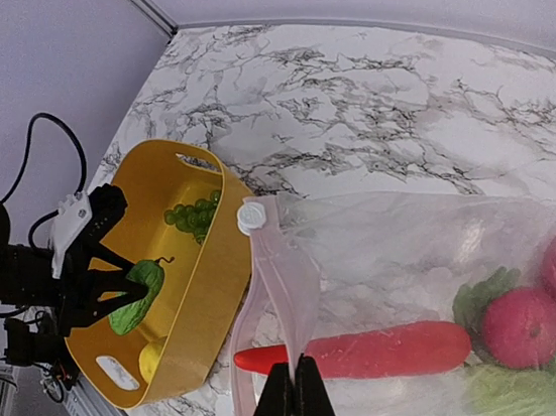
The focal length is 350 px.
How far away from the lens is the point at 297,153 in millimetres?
450

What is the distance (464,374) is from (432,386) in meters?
0.035

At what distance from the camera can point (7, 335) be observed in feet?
1.525

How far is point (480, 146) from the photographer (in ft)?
1.101

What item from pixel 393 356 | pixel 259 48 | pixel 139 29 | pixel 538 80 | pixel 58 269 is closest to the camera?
pixel 393 356

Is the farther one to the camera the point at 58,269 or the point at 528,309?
the point at 58,269

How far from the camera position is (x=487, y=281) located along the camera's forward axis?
291 mm

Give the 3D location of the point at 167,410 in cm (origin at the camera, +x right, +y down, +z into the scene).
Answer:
(-15.7, 28.7, 41.8)

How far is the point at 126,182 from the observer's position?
452 millimetres

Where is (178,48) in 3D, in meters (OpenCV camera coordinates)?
(-0.225, -0.355, 0.701)

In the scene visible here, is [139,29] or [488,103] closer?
[488,103]

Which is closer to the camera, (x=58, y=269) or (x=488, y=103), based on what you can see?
(x=58, y=269)

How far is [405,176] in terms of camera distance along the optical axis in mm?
370

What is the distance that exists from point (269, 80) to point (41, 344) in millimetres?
649

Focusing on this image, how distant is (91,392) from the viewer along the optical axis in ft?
1.654

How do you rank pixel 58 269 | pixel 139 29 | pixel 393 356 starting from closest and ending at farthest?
1. pixel 393 356
2. pixel 58 269
3. pixel 139 29

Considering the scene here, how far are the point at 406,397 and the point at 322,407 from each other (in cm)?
28.5

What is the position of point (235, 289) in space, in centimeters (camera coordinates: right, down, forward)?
(-4.8, 9.2, 38.2)

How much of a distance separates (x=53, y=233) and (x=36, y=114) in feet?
1.673

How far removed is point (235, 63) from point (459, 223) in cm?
45.5

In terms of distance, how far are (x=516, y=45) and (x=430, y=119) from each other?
16.7cm

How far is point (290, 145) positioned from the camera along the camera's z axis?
460mm

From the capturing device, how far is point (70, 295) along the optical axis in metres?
0.259
